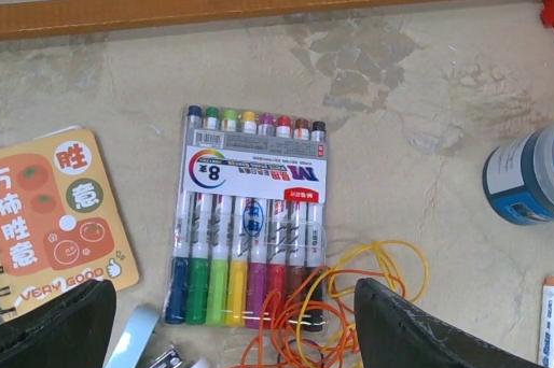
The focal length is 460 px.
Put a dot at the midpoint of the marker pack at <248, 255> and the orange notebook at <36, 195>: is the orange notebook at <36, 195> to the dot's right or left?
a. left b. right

a

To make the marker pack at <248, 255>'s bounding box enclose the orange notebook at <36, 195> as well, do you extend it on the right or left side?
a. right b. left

b

